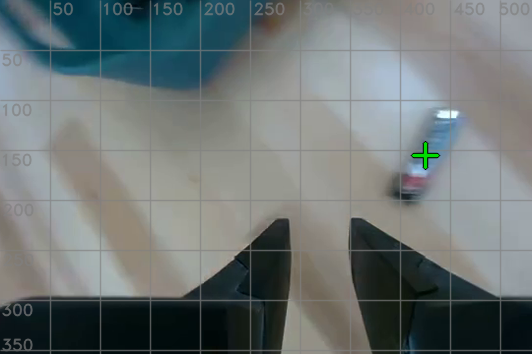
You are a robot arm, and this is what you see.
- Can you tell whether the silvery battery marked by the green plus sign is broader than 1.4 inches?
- no
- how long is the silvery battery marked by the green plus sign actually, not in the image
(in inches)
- 2 inches
